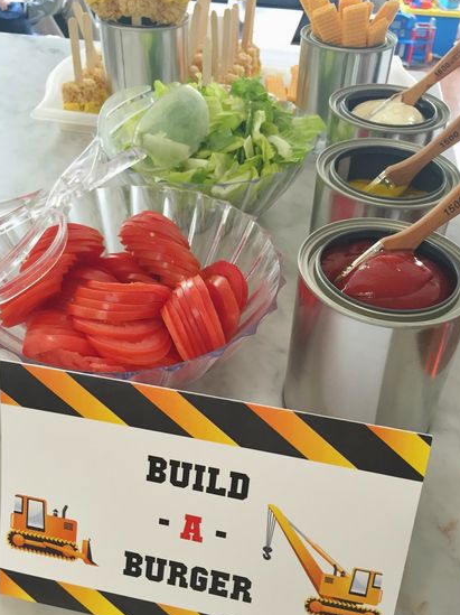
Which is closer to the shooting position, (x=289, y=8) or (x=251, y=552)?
(x=251, y=552)

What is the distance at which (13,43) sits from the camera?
62.3 inches

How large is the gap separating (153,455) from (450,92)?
394 cm

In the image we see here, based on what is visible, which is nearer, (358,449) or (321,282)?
(358,449)

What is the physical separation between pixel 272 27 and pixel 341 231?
3.69 m

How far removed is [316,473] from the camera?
47cm

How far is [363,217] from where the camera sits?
675 mm

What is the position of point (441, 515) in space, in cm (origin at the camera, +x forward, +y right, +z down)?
(59, 18, 18)

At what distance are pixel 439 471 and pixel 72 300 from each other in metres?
0.37

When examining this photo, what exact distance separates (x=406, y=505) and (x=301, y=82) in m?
0.88

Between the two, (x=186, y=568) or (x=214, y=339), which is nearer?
(x=186, y=568)

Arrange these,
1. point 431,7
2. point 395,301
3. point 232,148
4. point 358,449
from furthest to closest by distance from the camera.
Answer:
point 431,7, point 232,148, point 395,301, point 358,449

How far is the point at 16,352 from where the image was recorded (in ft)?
1.99

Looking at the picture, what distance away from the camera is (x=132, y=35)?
44.9 inches

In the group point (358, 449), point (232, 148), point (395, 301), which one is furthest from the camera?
point (232, 148)

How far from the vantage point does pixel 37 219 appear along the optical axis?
2.29 feet

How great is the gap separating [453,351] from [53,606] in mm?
379

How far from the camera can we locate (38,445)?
1.65 ft

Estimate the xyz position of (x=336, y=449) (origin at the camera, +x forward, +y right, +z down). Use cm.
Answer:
(46, 7, 10)

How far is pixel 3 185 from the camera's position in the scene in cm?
105

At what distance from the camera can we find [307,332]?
577 millimetres

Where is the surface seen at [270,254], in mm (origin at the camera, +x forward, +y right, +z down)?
(714, 42, -55)

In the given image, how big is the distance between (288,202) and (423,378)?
1.75 ft
